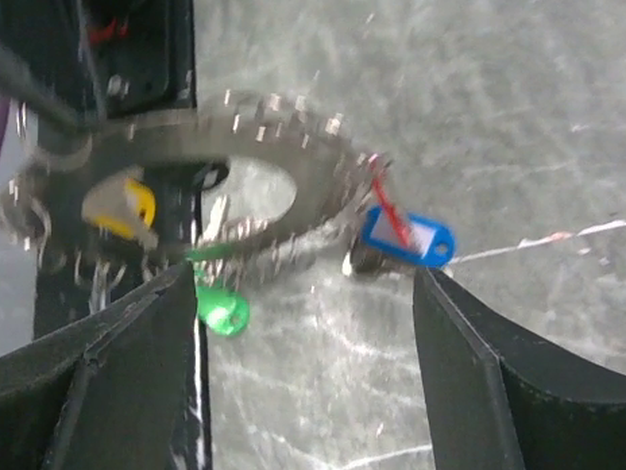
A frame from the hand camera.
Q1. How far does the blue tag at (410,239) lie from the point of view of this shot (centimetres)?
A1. 27.2 centimeters

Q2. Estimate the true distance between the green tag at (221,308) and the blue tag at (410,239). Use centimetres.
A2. 10.6 centimeters

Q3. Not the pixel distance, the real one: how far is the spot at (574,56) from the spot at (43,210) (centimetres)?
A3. 24.6 centimeters

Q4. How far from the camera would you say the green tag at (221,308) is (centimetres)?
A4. 30.9 centimeters

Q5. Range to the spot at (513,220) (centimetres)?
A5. 26.8 centimeters

